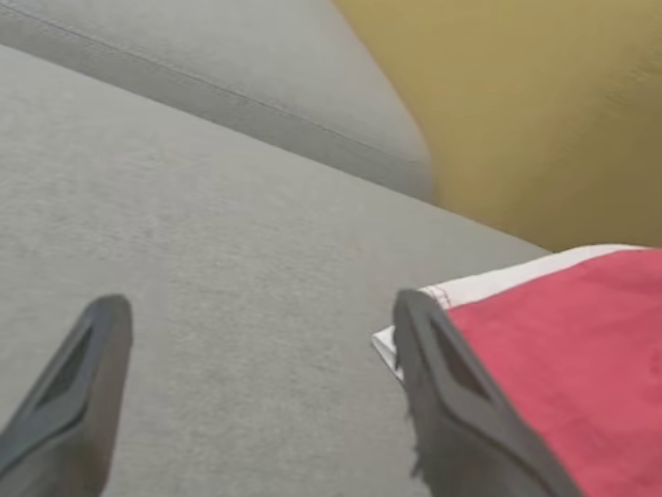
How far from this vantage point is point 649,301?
0.991ft

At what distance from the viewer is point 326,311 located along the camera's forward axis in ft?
0.969

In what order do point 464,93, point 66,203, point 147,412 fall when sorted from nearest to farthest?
point 147,412, point 66,203, point 464,93

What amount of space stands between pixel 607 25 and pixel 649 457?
0.524m

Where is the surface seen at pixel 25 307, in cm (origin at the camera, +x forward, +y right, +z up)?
(20.9, -10.0, -1.9)

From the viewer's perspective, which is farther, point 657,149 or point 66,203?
point 657,149

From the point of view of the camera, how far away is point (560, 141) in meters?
0.695

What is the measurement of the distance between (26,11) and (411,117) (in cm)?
45.9

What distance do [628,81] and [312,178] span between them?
391 mm

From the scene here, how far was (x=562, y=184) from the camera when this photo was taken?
0.708 m

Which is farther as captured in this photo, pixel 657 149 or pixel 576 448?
pixel 657 149

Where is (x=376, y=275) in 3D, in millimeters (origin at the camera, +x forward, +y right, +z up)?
(347, 23, -14)

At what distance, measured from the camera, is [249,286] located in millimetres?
281

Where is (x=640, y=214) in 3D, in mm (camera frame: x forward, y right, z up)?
(747, 326, 36)

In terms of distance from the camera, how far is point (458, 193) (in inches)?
30.34

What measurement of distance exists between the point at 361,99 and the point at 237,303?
1.564 feet

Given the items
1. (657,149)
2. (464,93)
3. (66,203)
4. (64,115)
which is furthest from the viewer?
(464,93)

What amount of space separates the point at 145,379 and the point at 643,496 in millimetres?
184

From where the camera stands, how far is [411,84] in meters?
0.892

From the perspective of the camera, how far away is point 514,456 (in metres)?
0.077

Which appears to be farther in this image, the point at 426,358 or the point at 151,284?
the point at 151,284

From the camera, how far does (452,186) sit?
0.778 m

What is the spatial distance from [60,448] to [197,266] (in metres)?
0.200
